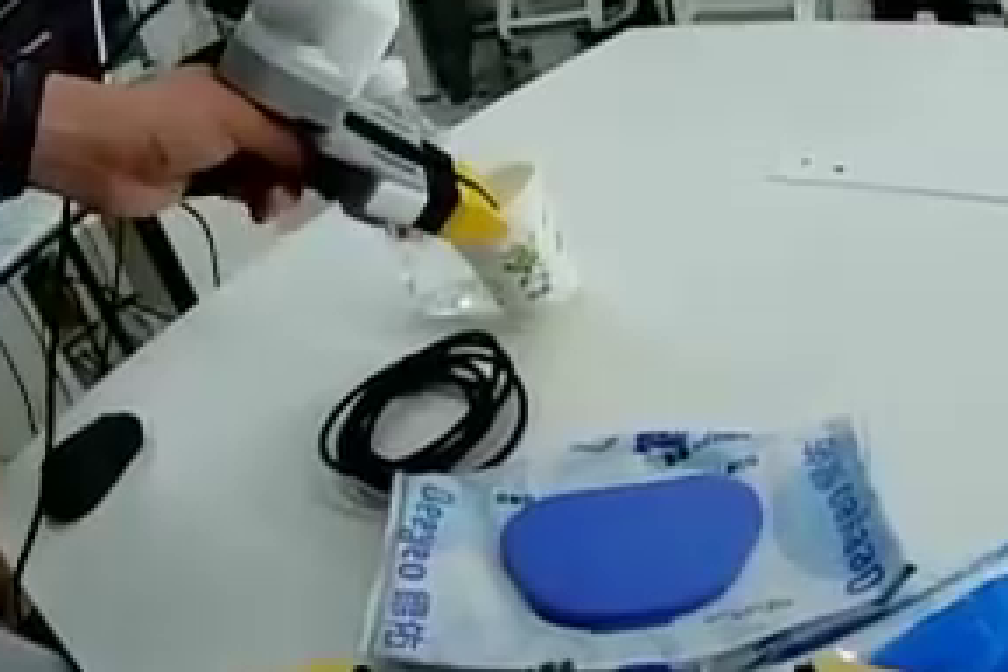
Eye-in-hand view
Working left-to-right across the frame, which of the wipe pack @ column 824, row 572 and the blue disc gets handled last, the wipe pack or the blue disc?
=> The wipe pack.
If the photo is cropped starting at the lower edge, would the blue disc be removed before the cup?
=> Yes.
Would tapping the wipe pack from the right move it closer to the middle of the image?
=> Yes.
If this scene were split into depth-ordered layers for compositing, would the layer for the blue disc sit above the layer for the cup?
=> Yes.
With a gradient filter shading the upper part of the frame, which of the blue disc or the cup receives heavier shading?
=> The cup.
